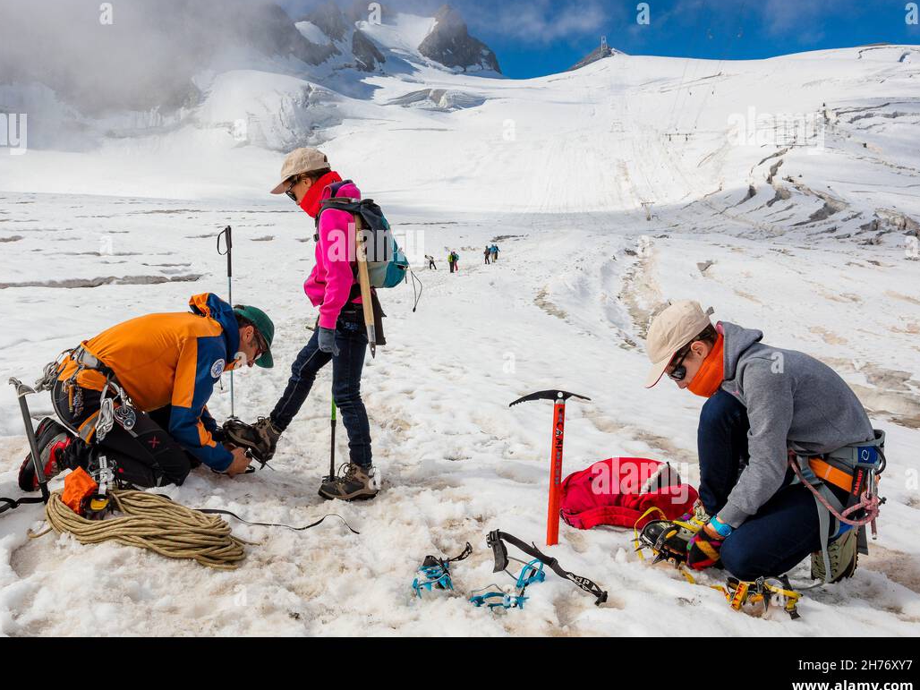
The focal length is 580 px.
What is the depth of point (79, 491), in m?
3.72
